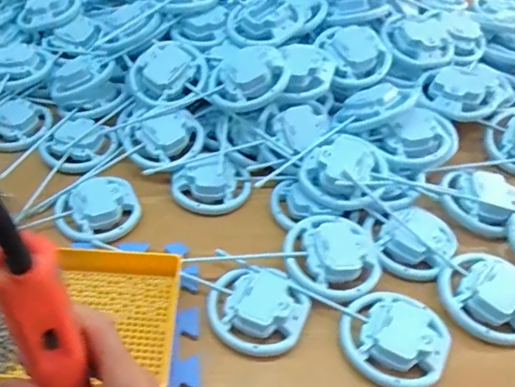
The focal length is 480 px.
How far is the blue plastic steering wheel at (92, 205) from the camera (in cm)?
57.3
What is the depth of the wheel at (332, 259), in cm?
51.5
